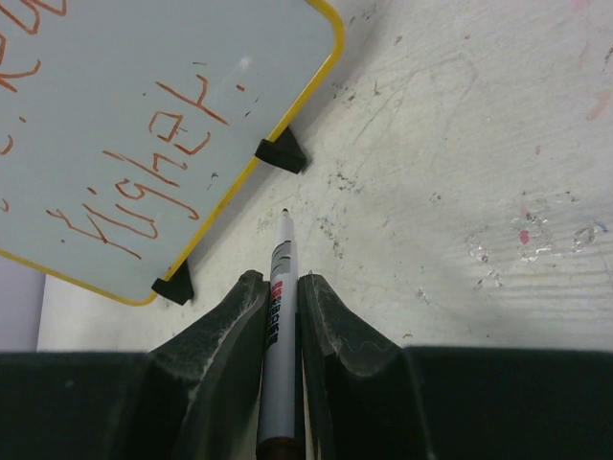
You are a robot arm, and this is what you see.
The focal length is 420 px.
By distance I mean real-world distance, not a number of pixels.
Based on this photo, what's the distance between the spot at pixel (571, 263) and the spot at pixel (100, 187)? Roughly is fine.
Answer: 11 inches
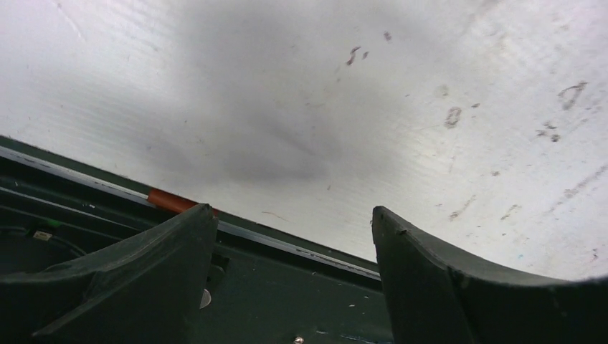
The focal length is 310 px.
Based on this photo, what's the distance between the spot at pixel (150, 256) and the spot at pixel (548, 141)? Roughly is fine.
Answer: 8 inches
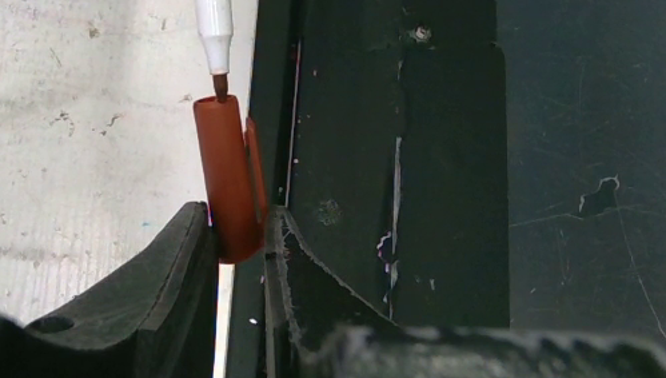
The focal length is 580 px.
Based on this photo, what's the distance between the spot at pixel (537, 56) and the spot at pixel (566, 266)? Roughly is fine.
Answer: 5 inches
